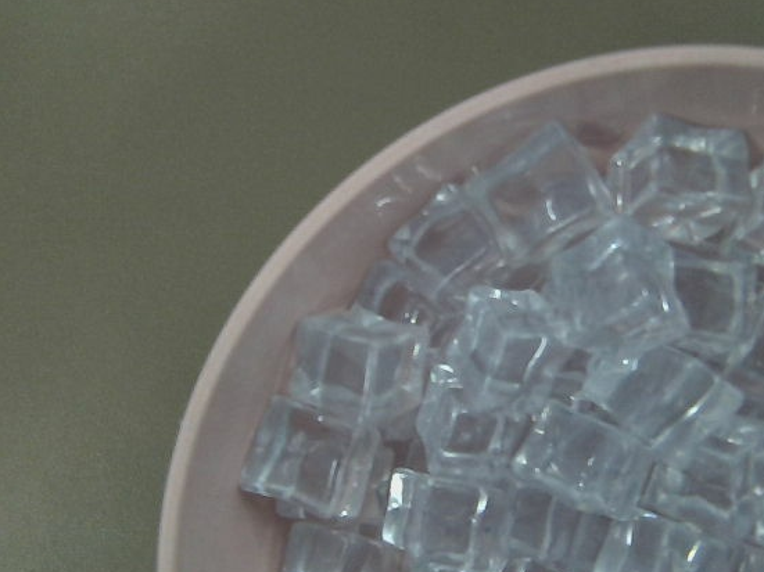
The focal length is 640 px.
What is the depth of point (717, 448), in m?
0.154
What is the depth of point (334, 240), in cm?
12.6
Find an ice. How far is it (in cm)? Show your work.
Position in the image: (678, 177)
Opposite edges: (610, 166), (750, 194)
Span in pixels = sqrt((750 - 610)**2 + (194 - 166)**2) = 143 px
Physical span ~ 3.2 cm
Distance = focal length * physical span / span in pixels = 640 * 3.2 / 143 = 14.3 cm
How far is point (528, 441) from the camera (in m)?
0.157
